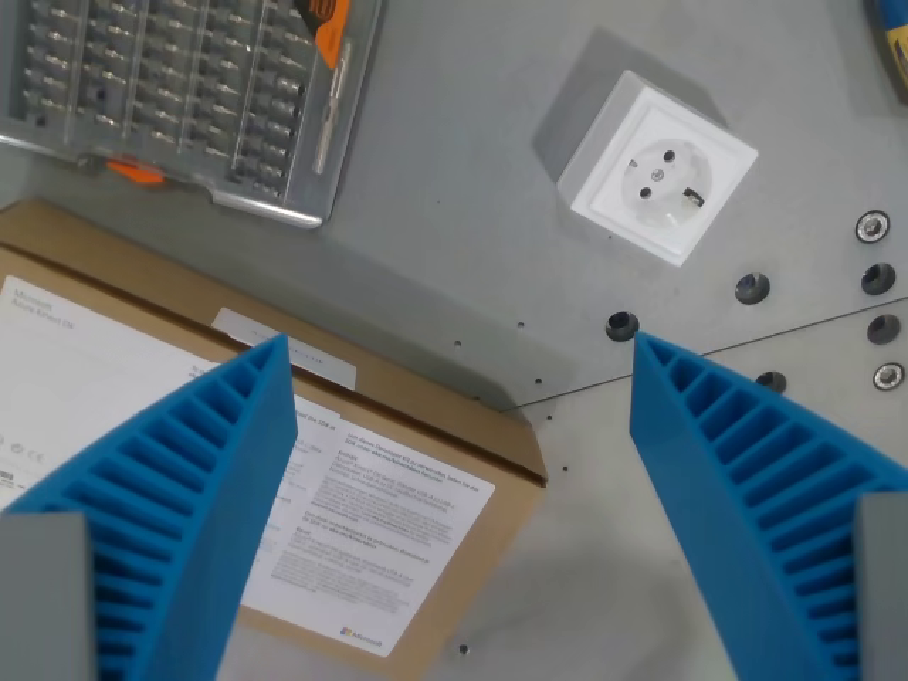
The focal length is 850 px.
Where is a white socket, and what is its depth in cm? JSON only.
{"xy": [654, 170], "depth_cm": 39.4}
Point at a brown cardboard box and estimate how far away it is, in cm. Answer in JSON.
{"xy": [51, 248], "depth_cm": 39.5}
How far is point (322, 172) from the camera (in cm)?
41.1
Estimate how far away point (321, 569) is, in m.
0.46
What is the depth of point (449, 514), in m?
0.45
